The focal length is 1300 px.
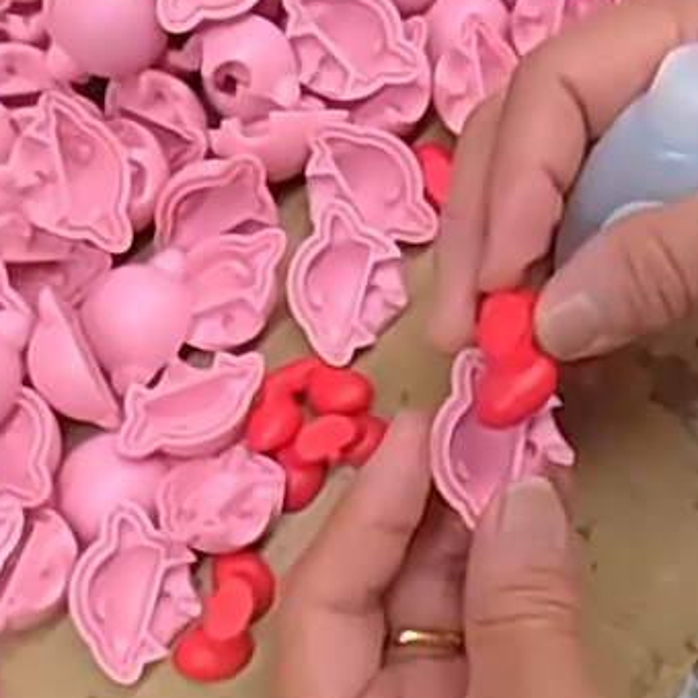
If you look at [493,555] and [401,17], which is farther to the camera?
[401,17]

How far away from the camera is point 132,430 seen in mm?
303

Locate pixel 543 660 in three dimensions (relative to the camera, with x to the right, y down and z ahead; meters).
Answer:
(0.035, 0.056, 0.231)

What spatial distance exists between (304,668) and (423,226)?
5.06 inches

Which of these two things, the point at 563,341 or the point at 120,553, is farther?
the point at 120,553

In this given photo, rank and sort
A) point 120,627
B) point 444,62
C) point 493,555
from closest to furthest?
point 493,555, point 120,627, point 444,62

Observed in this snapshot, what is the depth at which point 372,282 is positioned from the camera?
0.322 m

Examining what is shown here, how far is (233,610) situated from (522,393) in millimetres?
87

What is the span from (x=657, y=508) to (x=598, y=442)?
0.070 feet

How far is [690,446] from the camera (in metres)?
0.315

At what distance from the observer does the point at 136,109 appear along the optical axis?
0.334m

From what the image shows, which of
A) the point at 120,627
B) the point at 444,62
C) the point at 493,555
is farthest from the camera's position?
the point at 444,62

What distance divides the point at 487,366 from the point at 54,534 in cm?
11.0

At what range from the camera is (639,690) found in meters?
0.295

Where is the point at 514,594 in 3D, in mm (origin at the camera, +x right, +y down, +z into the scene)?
(31, 46, 244)

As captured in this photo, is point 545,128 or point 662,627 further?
point 662,627

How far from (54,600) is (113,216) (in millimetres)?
93

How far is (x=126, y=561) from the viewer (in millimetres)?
296

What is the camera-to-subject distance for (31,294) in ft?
1.060

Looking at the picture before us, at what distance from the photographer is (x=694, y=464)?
1.026 feet

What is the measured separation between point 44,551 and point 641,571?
13.9 cm

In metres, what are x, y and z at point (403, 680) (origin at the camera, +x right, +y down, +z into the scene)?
(0.011, 0.070, 0.272)

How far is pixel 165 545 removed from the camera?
292 mm
